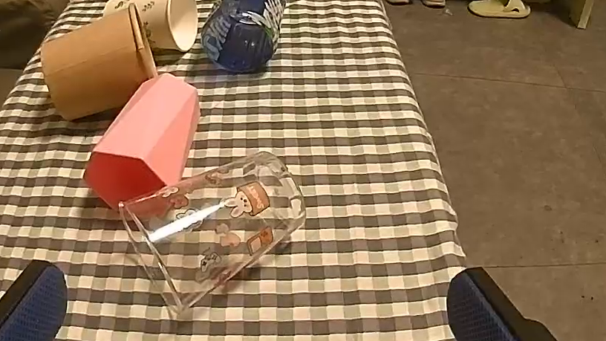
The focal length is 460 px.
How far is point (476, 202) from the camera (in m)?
0.90
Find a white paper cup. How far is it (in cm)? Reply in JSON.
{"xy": [164, 15], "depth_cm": 40.6}
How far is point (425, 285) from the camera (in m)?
0.26
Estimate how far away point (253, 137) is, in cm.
36.0
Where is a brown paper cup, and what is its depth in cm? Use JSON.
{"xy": [94, 73], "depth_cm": 34.3}
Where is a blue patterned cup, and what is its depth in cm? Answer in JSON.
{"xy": [246, 17], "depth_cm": 38.6}
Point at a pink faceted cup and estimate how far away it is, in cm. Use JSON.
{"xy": [148, 142], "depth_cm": 28.6}
